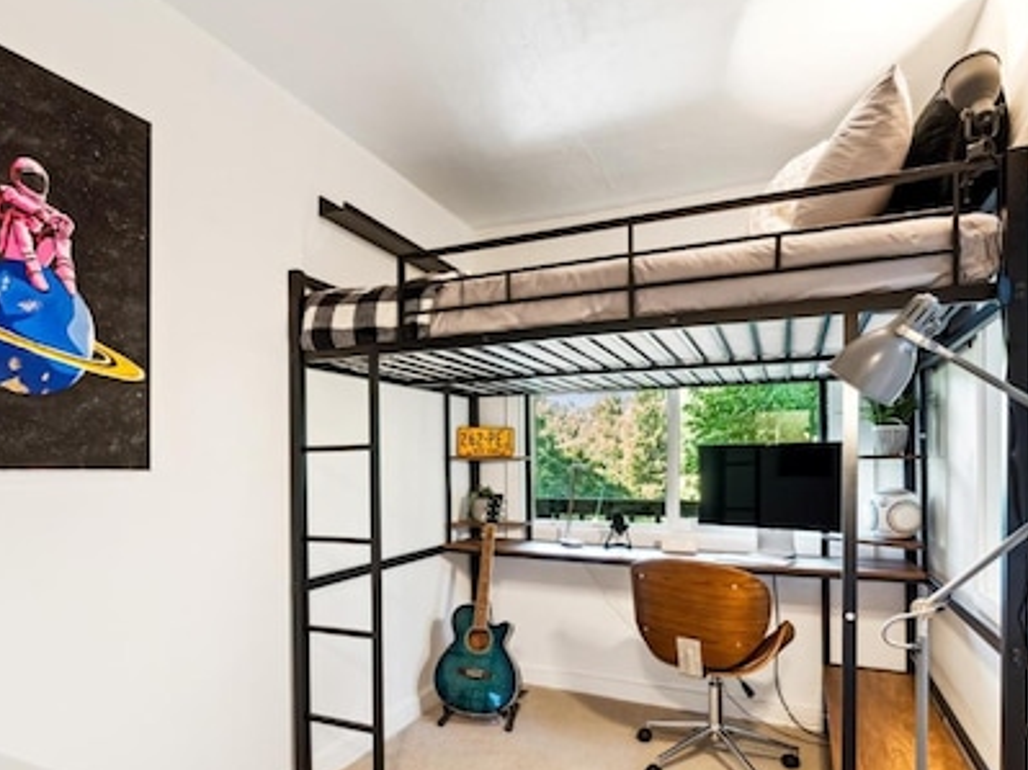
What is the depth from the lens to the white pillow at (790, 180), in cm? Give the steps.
Edge pixels: (814, 144), (774, 231)
Actual size across the line of sight ≈ 30.6 cm
Size in the image = √((814 - 774)² + (231 - 144)²) = 96 px
Focal length ≈ 650 px
Distance = focal length · actual size / size in the image = 650 · 30.6 / 96 = 207.2 cm
